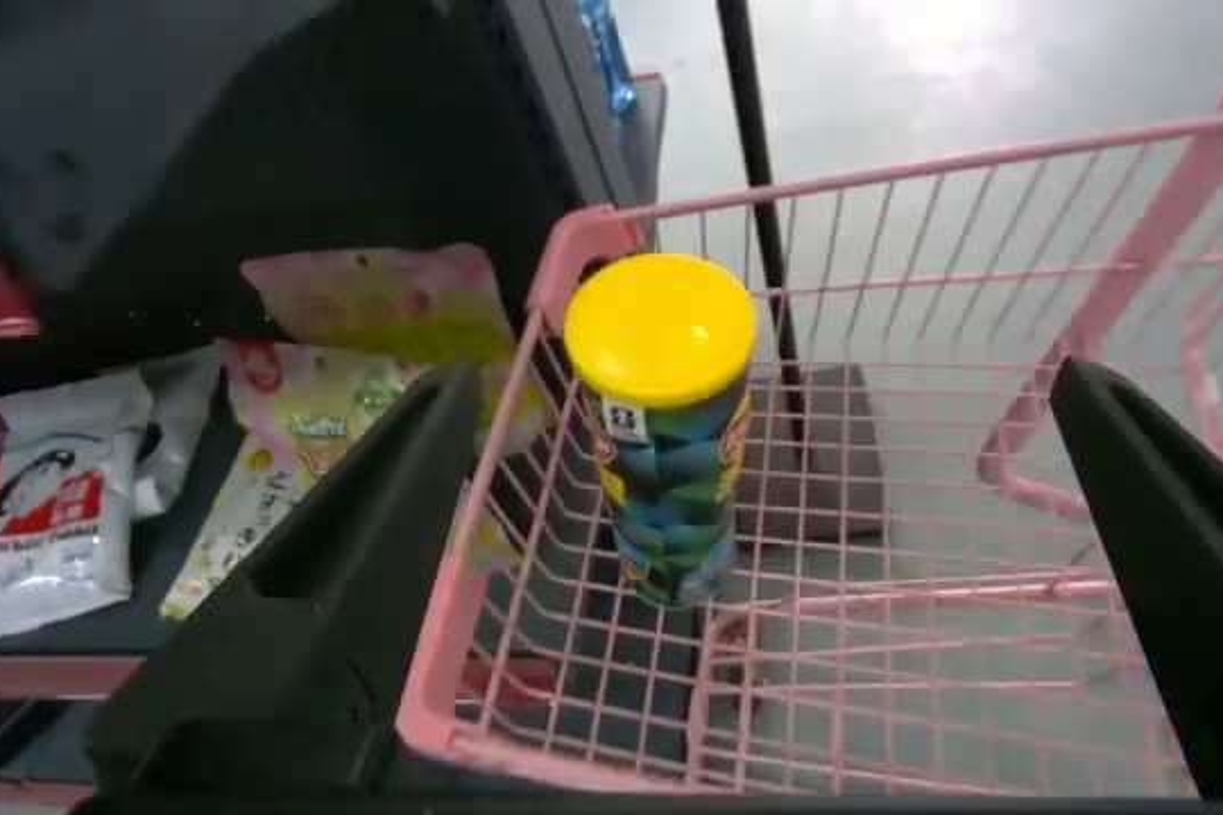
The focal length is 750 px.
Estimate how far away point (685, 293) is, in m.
0.280
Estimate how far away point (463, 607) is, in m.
0.323
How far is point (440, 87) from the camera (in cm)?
47.0
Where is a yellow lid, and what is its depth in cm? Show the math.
Location: (660, 313)
Edge pixels: (565, 330), (755, 330)
Size in pixels = 755 - 565 = 190 px
True size ~ 7.0 cm
Distance from the camera = focal length * true size / size in pixels = 750 * 7.0 / 190 = 27.6 cm
